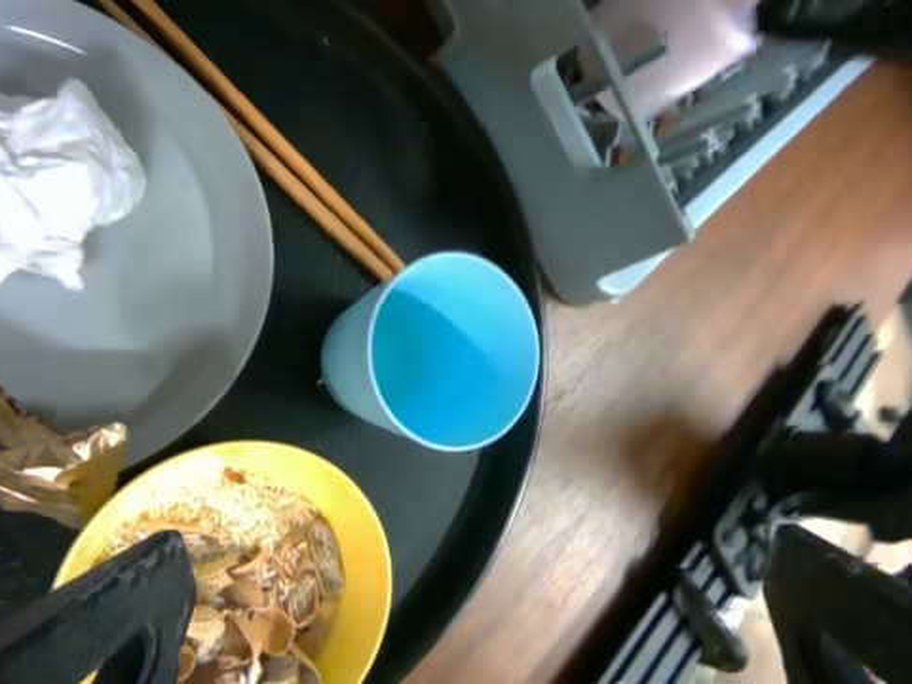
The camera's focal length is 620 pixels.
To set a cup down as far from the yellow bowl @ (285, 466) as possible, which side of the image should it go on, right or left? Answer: right
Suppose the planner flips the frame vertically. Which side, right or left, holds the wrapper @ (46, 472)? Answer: left
